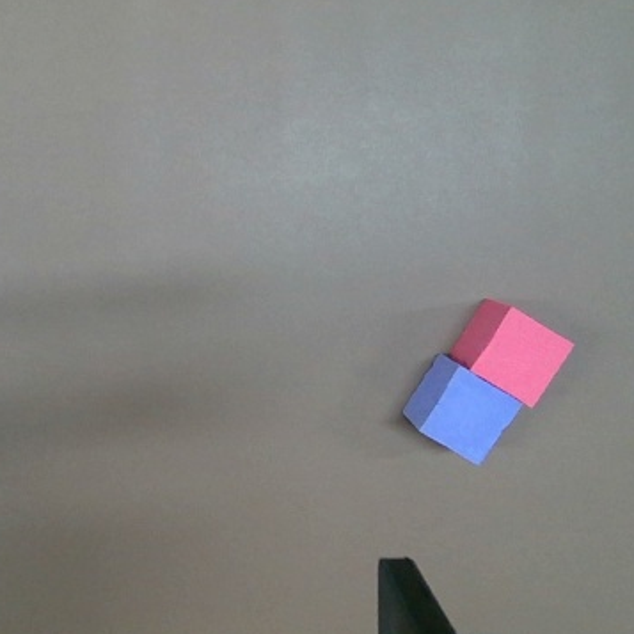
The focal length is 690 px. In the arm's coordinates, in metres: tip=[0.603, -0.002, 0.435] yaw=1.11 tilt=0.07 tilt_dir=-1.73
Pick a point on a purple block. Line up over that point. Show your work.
Purple block: pixel (457, 407)
Going straight down, the gripper lands at: (237, 320)
Gap right in the image ≈ 0.174 m
Gap up in the image ≈ -0.061 m
Image right, in the arm's axes = (cos(yaw), sin(yaw)) = (cos(1.11), sin(1.11)) = (0.445, 0.896)
Image up, in the arm's axes = (-sin(yaw), cos(yaw)) = (-0.896, 0.445)
Move = gap right × image right + gap up × image up = 0.174 × (0.445, 0.896) + (-0.061) × (-0.896, 0.445) = (0.132, 0.129) m
Target = tip + move = (0.603, -0.002) + (0.132, 0.129) = (0.735, 0.127) m
Distance to move = √(0.132² + 0.129²) = 0.185 m
Lined up already (within 0.02 m)? 0.185 ≥ 0.02, so no
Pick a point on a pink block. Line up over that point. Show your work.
Pink block: pixel (505, 345)
Going straight down, the gripper lands at: (237, 320)
Gap right in the image ≈ 0.210 m
Gap up in the image ≈ -0.012 m
Image right, in the arm's axes = (cos(yaw), sin(yaw)) = (cos(1.11), sin(1.11)) = (0.445, 0.896)
Image up, in the arm's axes = (-sin(yaw), cos(yaw)) = (-0.896, 0.445)
Move = gap right × image right + gap up × image up = 0.210 × (0.445, 0.896) + (-0.012) × (-0.896, 0.445) = (0.104, 0.183) m
Target = tip + move = (0.603, -0.002) + (0.104, 0.183) = (0.707, 0.181) m
Distance to move = √(0.104² + 0.183²) = 0.210 m
Lined up already (within 0.02 m)? 0.210 ≥ 0.02, so no
